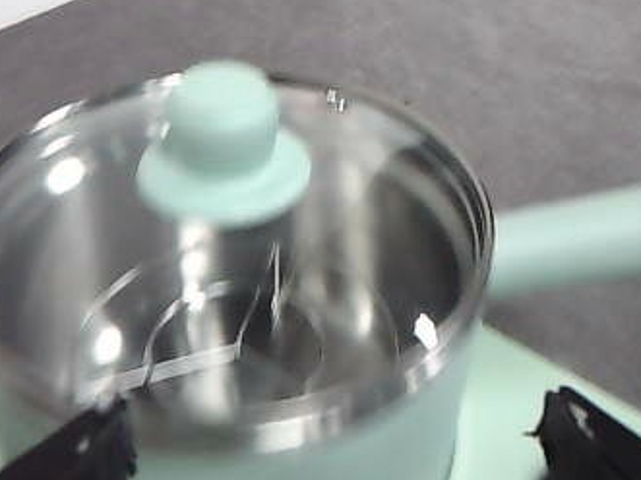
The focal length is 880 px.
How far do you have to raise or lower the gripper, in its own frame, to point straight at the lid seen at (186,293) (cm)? 5.0 centimeters down
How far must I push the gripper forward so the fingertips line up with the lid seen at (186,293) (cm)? 14.2 centimeters
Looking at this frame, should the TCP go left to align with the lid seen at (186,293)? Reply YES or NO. YES
